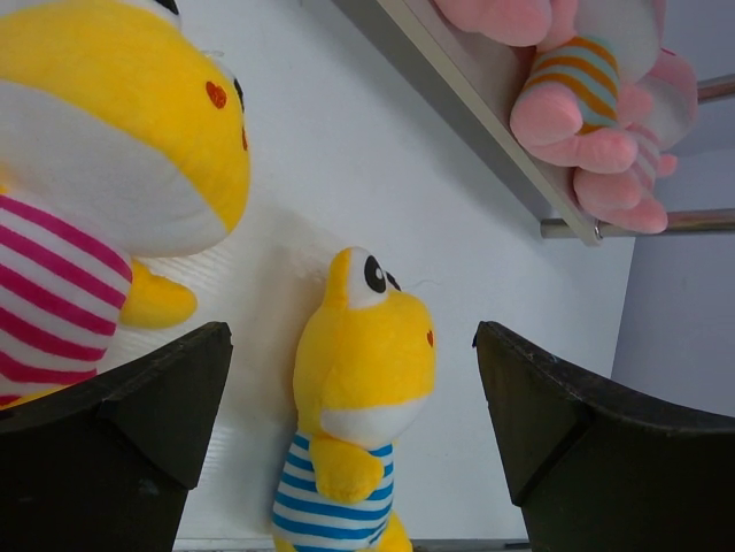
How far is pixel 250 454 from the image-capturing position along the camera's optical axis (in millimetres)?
285

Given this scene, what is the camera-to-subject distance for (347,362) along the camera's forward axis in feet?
0.796

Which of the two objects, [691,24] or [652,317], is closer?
[691,24]

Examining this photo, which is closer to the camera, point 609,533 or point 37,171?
point 609,533

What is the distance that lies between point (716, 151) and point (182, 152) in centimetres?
96.6

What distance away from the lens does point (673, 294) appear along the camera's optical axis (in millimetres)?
769

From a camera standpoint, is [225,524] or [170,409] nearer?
[170,409]

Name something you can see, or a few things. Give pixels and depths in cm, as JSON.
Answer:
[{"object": "white table", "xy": [346, 173], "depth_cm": 33.0}]

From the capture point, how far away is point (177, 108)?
168 mm

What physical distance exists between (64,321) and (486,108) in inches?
12.06

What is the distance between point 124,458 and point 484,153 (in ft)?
1.415

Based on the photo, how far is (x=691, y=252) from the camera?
77.4 cm

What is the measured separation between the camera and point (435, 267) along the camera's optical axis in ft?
1.334

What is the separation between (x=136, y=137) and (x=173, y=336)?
12.5 centimetres

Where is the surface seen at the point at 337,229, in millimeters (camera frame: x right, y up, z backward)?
(-24, 38, -326)

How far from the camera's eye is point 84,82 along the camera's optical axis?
147 mm

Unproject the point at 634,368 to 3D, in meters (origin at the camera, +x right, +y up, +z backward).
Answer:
(0.454, -0.148, -0.766)

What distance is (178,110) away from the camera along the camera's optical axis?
0.168 m
